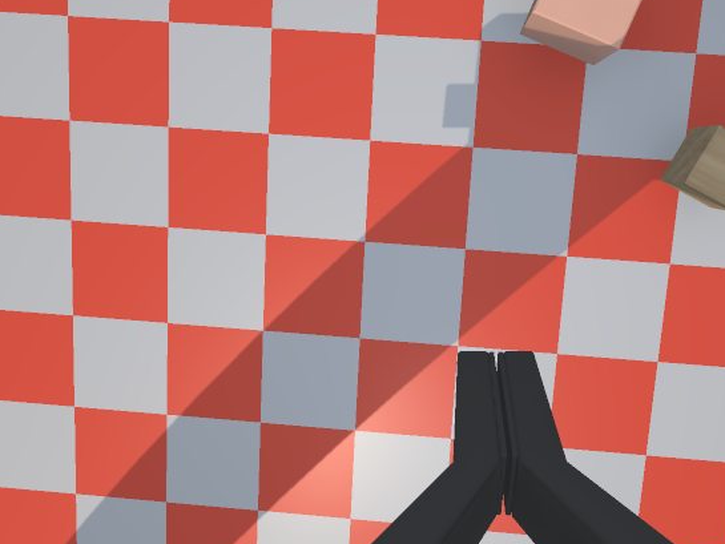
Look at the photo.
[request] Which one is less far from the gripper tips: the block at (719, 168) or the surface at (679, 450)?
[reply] the block at (719, 168)
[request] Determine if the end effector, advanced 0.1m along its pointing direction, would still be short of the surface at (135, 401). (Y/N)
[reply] N
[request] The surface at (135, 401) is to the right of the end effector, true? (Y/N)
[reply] N
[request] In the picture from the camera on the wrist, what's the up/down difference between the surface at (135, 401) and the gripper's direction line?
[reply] down: 0.104m
